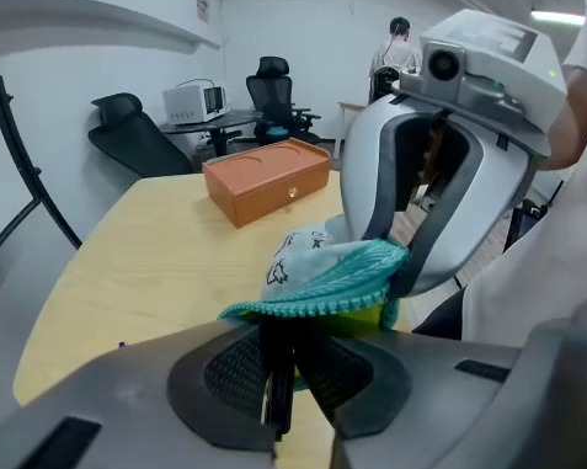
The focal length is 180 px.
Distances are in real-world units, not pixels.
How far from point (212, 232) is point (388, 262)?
0.309m

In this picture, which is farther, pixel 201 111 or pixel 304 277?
pixel 201 111

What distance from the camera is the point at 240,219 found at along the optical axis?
317 mm

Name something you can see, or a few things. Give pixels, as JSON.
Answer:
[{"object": "pouch", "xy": [314, 277]}]

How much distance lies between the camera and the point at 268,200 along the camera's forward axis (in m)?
0.337

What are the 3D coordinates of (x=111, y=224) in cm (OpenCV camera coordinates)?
(-41.1, -1.6, 31.0)

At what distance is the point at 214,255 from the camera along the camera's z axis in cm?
28.1

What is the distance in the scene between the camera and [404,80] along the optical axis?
10.4cm

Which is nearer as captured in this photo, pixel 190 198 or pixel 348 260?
pixel 348 260

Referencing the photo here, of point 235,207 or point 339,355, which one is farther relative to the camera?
point 235,207

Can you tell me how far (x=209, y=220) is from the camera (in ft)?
1.103

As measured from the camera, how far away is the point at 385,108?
107 millimetres

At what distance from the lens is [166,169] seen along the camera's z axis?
82.0cm

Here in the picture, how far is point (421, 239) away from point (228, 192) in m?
0.282

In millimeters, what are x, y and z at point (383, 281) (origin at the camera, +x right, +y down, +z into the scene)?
(34, 18, 67)

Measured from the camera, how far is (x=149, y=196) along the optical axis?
1.273ft

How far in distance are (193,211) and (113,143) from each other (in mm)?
697

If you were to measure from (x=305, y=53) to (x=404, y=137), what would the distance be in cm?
297.8
